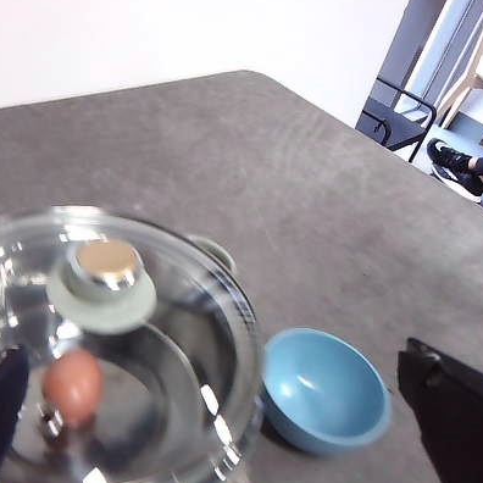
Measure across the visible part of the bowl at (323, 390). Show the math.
True span ≈ 11.7 cm
Edge pixels: (326, 333), (326, 455)
Apparent span = 455 - 333 = 122 px
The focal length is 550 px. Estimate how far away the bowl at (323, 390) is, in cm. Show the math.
Depth = focal length × true span / apparent span = 550 × 11.7 / 122 = 52.7 cm
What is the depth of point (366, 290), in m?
0.710
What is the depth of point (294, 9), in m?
1.229
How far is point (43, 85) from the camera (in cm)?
88.8
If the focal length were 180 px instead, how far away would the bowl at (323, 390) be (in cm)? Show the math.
Depth = focal length × true span / apparent span = 180 × 11.7 / 122 = 17.3 cm
